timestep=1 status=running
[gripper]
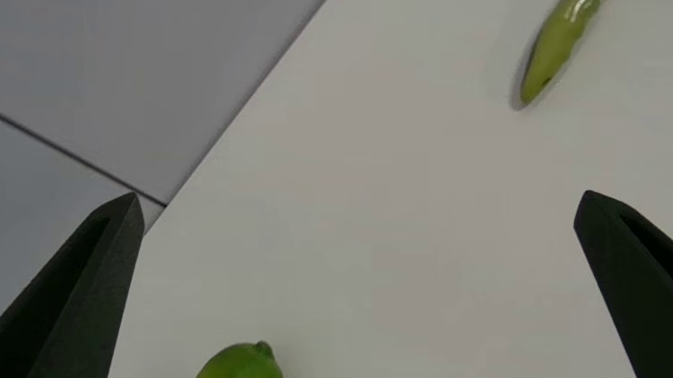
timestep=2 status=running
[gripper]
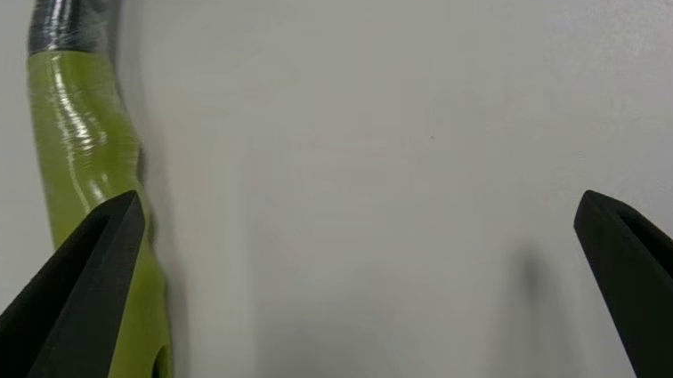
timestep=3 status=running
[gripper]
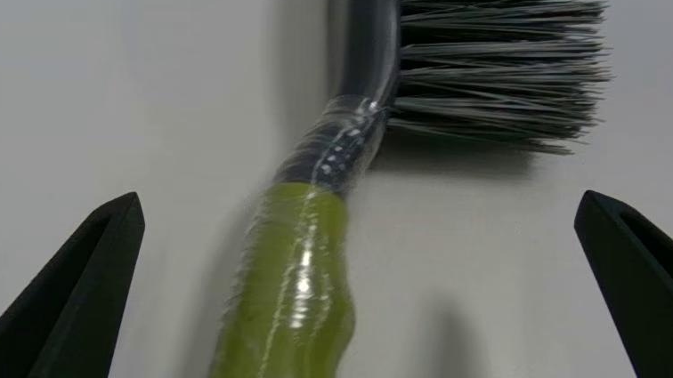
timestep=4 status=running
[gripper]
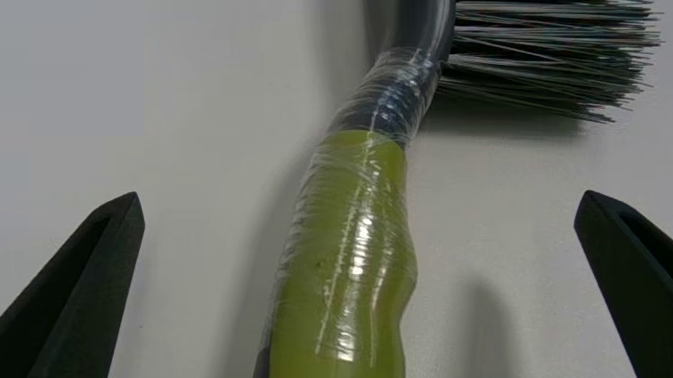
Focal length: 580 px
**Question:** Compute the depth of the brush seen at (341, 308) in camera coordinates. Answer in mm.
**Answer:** 101mm.

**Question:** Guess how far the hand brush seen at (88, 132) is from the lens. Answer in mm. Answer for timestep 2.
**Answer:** 168mm.

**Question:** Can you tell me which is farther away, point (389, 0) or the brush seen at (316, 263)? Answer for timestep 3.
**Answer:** Point (389, 0).

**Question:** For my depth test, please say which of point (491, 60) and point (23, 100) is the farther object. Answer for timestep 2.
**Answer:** Point (23, 100).

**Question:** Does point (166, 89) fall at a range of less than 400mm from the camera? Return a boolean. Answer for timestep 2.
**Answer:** True

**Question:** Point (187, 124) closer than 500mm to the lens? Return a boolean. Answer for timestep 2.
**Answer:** True

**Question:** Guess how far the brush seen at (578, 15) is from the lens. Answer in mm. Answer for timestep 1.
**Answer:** 451mm.

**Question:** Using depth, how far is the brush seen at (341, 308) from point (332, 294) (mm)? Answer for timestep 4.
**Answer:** 3mm.

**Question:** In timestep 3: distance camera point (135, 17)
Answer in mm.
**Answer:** 205mm.

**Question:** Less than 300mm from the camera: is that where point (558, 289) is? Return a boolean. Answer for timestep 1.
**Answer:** False

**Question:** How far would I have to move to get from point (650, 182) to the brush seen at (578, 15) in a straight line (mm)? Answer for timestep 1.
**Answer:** 138mm.

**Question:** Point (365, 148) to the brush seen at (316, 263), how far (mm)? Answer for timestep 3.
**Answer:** 39mm.

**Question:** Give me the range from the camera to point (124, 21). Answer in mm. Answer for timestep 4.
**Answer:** 174mm.

